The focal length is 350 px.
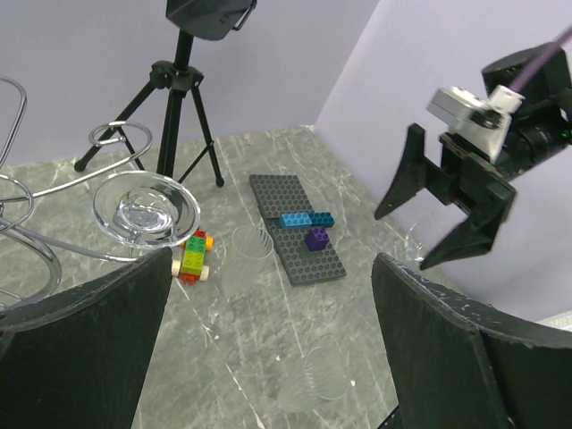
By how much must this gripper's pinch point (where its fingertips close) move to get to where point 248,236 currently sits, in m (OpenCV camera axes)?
(-0.066, 0.022, 0.555)

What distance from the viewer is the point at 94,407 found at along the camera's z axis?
91mm

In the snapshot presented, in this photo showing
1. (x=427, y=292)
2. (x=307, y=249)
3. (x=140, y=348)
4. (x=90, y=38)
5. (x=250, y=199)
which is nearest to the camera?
(x=427, y=292)

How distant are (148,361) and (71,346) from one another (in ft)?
0.167

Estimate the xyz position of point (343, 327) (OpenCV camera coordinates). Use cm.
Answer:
(11.0, 20.8, 65.6)

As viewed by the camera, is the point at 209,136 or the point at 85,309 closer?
the point at 85,309

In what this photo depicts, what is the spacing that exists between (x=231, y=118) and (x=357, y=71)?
378 mm

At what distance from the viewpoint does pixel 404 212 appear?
37.26 inches

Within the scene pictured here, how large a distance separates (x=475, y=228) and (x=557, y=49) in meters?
0.180

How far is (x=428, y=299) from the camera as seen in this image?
0.092 metres

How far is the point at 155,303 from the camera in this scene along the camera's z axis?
131mm

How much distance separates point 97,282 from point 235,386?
47.6 cm

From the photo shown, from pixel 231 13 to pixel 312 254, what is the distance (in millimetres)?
510

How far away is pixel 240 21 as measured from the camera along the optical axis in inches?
11.94

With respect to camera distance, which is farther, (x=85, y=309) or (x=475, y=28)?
(x=475, y=28)

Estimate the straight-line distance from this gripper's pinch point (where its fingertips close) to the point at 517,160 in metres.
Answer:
0.336

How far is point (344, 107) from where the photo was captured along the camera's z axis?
1.021m

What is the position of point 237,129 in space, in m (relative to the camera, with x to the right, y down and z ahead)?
(-0.125, -0.230, 0.920)

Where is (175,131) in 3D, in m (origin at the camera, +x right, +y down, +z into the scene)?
(-0.153, -0.119, 0.488)

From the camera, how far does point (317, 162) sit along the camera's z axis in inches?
38.80

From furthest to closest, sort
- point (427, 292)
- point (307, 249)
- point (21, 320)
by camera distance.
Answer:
1. point (307, 249)
2. point (427, 292)
3. point (21, 320)

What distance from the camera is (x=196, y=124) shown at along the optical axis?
2.698 feet

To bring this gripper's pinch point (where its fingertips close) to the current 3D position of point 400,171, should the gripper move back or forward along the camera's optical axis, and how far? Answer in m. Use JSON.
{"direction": "forward", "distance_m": 0.259}

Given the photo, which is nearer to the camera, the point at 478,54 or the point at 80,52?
the point at 80,52

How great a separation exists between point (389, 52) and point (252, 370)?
80.2 cm

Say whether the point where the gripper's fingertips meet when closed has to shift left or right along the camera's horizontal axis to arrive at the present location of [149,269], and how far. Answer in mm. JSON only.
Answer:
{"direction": "left", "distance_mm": 43}

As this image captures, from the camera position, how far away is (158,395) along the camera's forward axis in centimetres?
47.4
